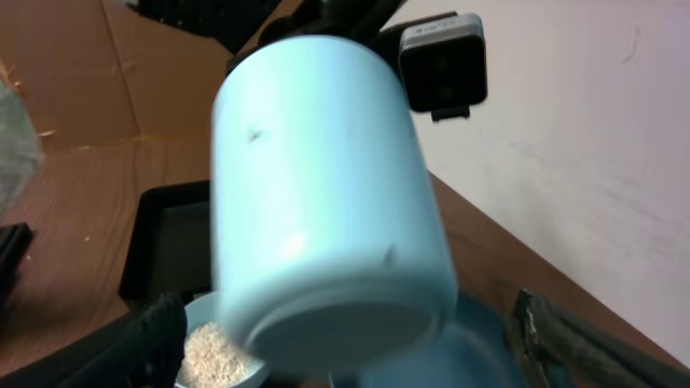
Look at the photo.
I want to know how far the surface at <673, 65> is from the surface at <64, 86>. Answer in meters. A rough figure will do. approx 1.11 m
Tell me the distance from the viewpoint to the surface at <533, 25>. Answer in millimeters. 492 mm from the camera.
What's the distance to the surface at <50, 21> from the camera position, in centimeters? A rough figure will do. It's about 75 cm away.
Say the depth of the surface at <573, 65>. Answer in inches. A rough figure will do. Maybe 18 in.
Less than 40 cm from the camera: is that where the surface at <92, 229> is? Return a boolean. False
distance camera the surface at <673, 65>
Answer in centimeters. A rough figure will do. 35 cm or so.
